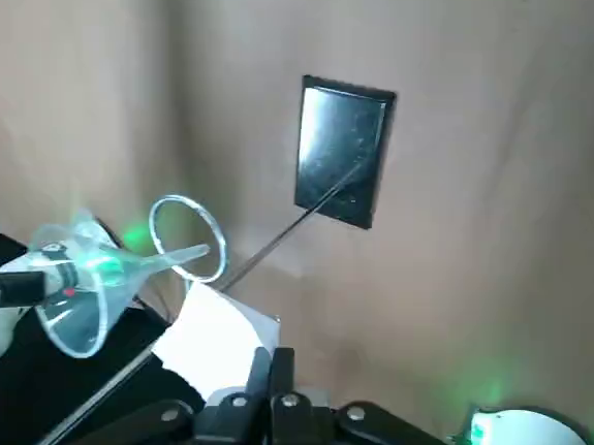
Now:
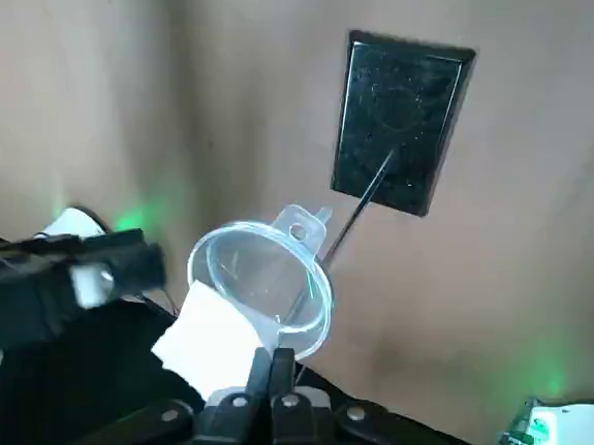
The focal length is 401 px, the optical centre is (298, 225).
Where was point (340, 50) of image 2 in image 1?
[296, 90]
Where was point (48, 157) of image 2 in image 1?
[70, 173]
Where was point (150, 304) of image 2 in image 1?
[147, 309]
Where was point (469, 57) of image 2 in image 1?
[391, 98]
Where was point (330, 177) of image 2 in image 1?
[292, 194]
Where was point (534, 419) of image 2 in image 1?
[475, 425]
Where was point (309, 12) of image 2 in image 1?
[273, 61]
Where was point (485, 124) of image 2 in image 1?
[409, 151]
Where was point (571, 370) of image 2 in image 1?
[504, 376]
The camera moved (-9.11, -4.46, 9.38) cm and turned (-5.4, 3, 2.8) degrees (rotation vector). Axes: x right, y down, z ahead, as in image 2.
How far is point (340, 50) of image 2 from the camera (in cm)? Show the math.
Same point in image 1: (296, 90)
Lens distortion: small
Without the rotation = (296, 90) rotated by (5.4, -3, -2.8) degrees = (267, 47)
Disparity in x = 267 - 340 = -73 px
Pixels from centre = 267 - 298 = -31 px
Depth = (focal length * move right - pixels from centre * move ahead) / disparity = (401 * (-9.11) - (-31) * 9.38) / (-73) = (-3653.11 - (-290.78)) / (-73) = -3362.33 / (-73) = 46.1 cm
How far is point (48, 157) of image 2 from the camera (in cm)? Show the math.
Same point in image 1: (70, 173)
Lens distortion: small
Without the rotation = (70, 173) rotated by (5.4, -3, -2.8) degrees = (34, 144)
Disparity in x = 34 - 48 = -14 px
Pixels from centre = 34 - 298 = -264 px
Depth = (focal length * move right - pixels from centre * move ahead) / disparity = (401 * (-9.11) - (-264) * 9.38) / (-14) = (-3653.11 - (-2476.32)) / (-14) = -1176.79 / (-14) = 84.1 cm
